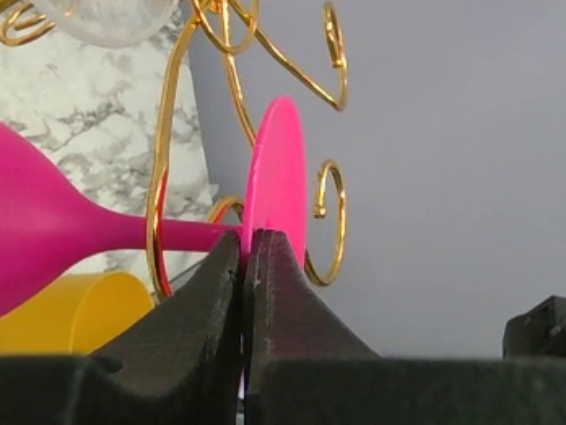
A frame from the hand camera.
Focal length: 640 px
From the camera, how far is the spot at [386, 274], in centimetres? Answer in a sentence.
The spot at [386, 274] sits 83.5 centimeters from the camera.
How far away does the spot at [467, 217] sit from the point where this was shot, in centimetres? Answer in a sentence.
The camera is separated from the spot at [467, 217] by 77.0 centimeters.
I want to know how far the spot at [513, 183] is from the spot at [85, 17]. In centimetres, please. Answer in a sentence.
The actual distance between the spot at [513, 183] and the spot at [85, 17] is close to 68.5 centimeters.
The spot at [513, 183] vs the spot at [85, 17]: is the first one nearer the camera?
no
please estimate depth for the spot at [202, 49]
In centimetres, please. Answer in a sentence.
Looking through the camera, the spot at [202, 49] is about 82.1 centimeters away.
How far is it from the spot at [182, 20] over to the spot at [467, 217], in centimetres? Answer in a sentence.
The segment joining the spot at [182, 20] and the spot at [467, 217] has a length of 43.1 centimeters.
